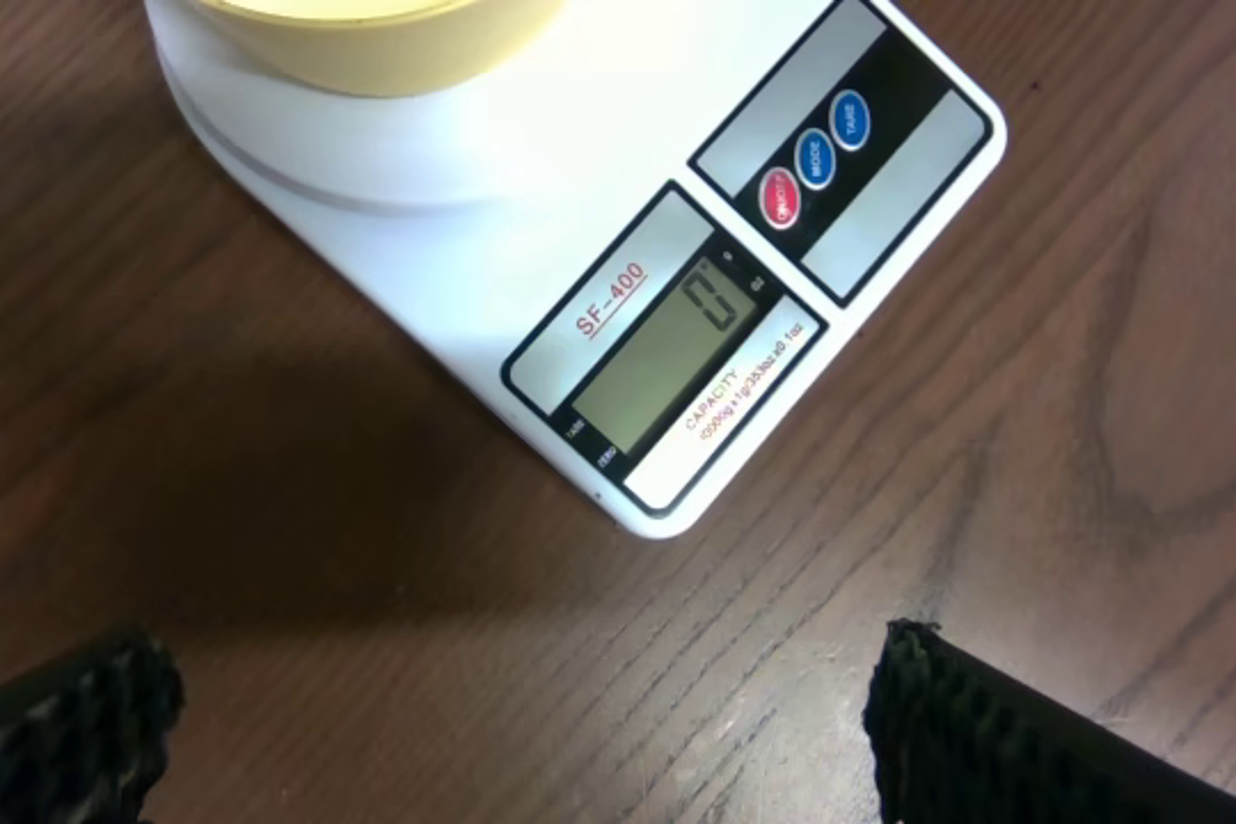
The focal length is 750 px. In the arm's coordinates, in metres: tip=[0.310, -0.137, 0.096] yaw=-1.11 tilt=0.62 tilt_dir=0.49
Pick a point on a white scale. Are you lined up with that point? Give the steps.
White scale: pixel (632, 218)
Going straight down, the gripper lands at: (532, 602)
Gap right in the picture ≈ 0.024 m
Gap up in the picture ≈ 0.096 m
Picture right, in the arm's axes = (cos(yaw), sin(yaw)) = (cos(-1.11), sin(-1.11)) = (0.445, -0.896)
Picture up, in the arm's axes = (-sin(yaw), cos(yaw)) = (0.896, 0.445)
Move = gap right * picture right + gap up * picture up = 0.024 * (0.445, -0.896) + 0.096 * (0.896, 0.445) = (0.097, 0.021) m
New position = tip + move = (0.310, -0.137) + (0.097, 0.021) = (0.407, -0.116) m
Length of the move = sqrt(0.097^2 + 0.021^2) = 0.099 m
Lined up (within 0.02 m)? 0.099 >= 0.02, so no
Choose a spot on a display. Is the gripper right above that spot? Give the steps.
Display: pixel (699, 319)
Going straight down, the gripper lands at: (532, 602)
Gap right in the picture ≈ 0.041 m
Gap up in the picture ≈ 0.072 m
Picture right, in the arm's axes = (cos(yaw), sin(yaw)) = (cos(-1.11), sin(-1.11)) = (0.445, -0.896)
Picture up, in the arm's axes = (-sin(yaw), cos(yaw)) = (0.896, 0.445)
Move = gap right * picture right + gap up * picture up = 0.041 * (0.445, -0.896) + 0.072 * (0.896, 0.445) = (0.083, -0.005) m
New position = tip + move = (0.310, -0.137) + (0.083, -0.005) = (0.393, -0.142) m
Length of the move = sqrt(0.083^2 + (-0.005)^2) = 0.083 m
Lined up (within 0.02 m)? 0.083 >= 0.02, so no
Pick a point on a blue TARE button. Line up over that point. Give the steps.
Blue TARE button: pixel (852, 111)
Going straight down, the gripper lands at: (532, 602)
Gap right in the picture ≈ 0.083 m
Gap up in the picture ≈ 0.129 m
Picture right, in the arm's axes = (cos(yaw), sin(yaw)) = (cos(-1.11), sin(-1.11)) = (0.445, -0.896)
Picture up, in the arm's axes = (-sin(yaw), cos(yaw)) = (0.896, 0.445)
Move = gap right * picture right + gap up * picture up = 0.083 * (0.445, -0.896) + 0.129 * (0.896, 0.445) = (0.153, -0.017) m
New position = tip + move = (0.310, -0.137) + (0.153, -0.017) = (0.463, -0.154) m
Length of the move = sqrt(0.153^2 + (-0.017)^2) = 0.154 m
Lined up before moving (within 0.02 m)? 0.154 >= 0.02, so no
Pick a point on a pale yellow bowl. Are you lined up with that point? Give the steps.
Pale yellow bowl: pixel (365, 46)
Going straight down, the gripper lands at: (532, 602)
Gap right in the picture ≈ -0.031 m
Gap up in the picture ≈ 0.107 m
Picture right, in the arm's axes = (cos(yaw), sin(yaw)) = (cos(-1.11), sin(-1.11)) = (0.445, -0.896)
Picture up, in the arm's axes = (-sin(yaw), cos(yaw)) = (0.896, 0.445)
Move = gap right * picture right + gap up * picture up = -0.031 * (0.445, -0.896) + 0.107 * (0.896, 0.445) = (0.082, 0.075) m
New position = tip + move = (0.310, -0.137) + (0.082, 0.075) = (0.392, -0.062) m
Length of the move = sqrt(0.082^2 + 0.075^2) = 0.111 m
Lined up (within 0.02 m)? 0.111 >= 0.02, so no
